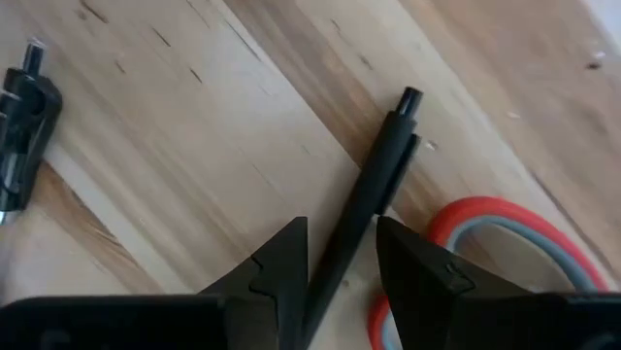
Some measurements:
Describe the move, relative to the hand, that would put the fingertips at the black pen @ (364, 219).
Right: 5mm, up: 5mm and back: 2mm.

Describe the move, relative to the hand, that would put the fingertips at the scissors @ (505, 226).
Right: 51mm, up: 4mm and back: 6mm.

